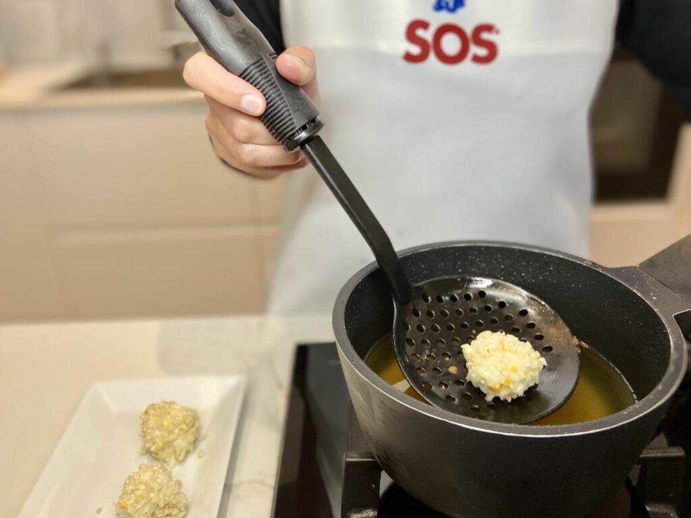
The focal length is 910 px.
<question>Jaw opening for the rice croquette on plate located at (x=169, y=431) (meters)? Roughly is fine.</question>
<answer>0.04 m</answer>
<question>Depth reading at the rice croquette on plate located at (x=169, y=431) (meters)? Roughly is fine.</question>
<answer>0.59 m</answer>
